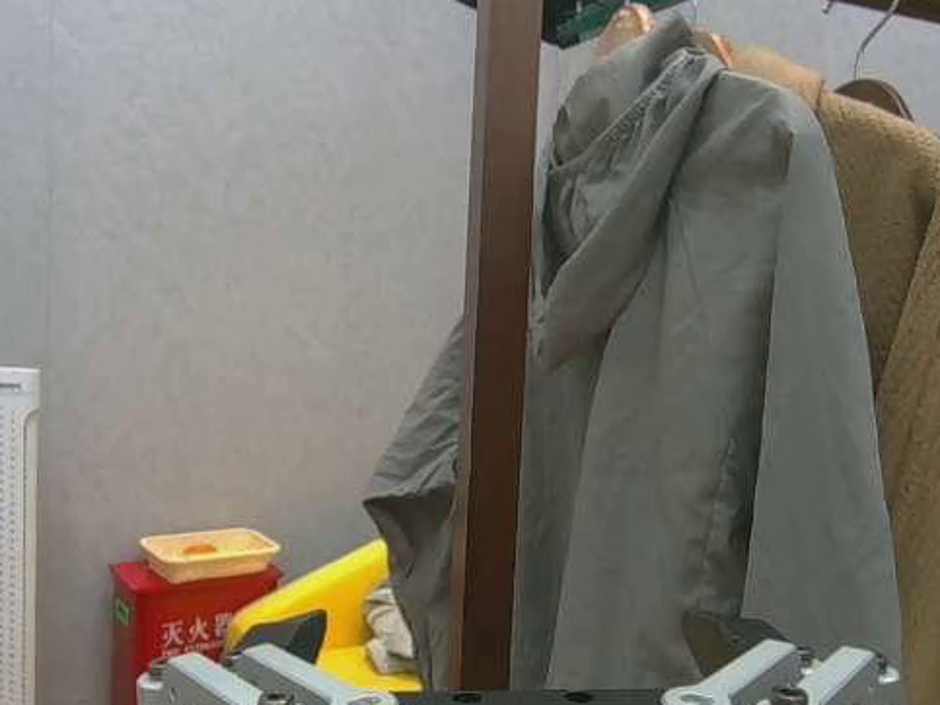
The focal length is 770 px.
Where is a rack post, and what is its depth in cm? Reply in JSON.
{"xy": [508, 8], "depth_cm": 49.9}
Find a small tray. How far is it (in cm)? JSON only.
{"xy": [222, 554], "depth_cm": 175.9}
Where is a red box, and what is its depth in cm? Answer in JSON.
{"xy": [162, 618], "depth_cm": 168.0}
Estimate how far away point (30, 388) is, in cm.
128.1
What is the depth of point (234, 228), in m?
1.930
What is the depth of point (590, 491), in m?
0.439
